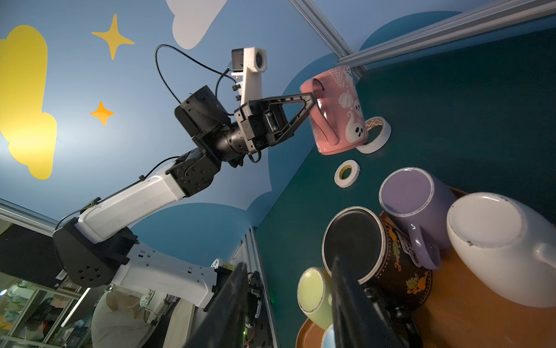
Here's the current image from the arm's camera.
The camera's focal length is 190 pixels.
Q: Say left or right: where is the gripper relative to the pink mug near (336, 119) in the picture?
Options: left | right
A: left
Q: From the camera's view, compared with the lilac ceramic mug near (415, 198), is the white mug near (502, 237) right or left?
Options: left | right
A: right
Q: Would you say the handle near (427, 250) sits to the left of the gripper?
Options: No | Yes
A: No
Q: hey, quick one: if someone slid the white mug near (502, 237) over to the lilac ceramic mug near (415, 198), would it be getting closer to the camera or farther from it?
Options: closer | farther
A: farther
